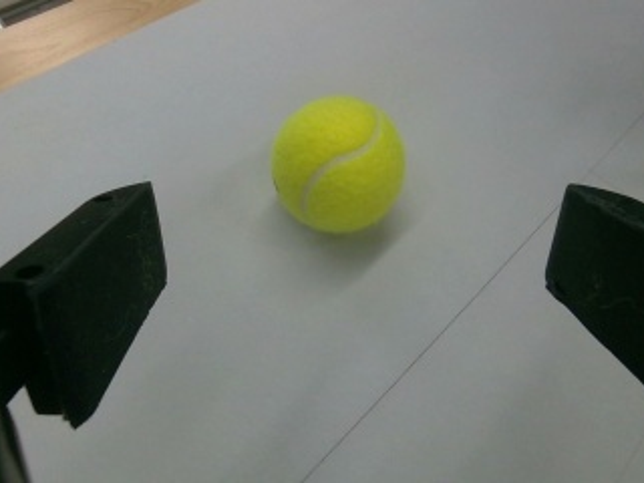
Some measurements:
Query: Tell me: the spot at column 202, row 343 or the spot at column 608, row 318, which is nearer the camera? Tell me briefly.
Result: The spot at column 608, row 318, I think.
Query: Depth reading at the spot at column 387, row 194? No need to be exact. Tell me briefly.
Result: The spot at column 387, row 194 sits about 203 millimeters away.
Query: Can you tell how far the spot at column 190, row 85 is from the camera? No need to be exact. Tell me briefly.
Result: Close to 293 millimeters.
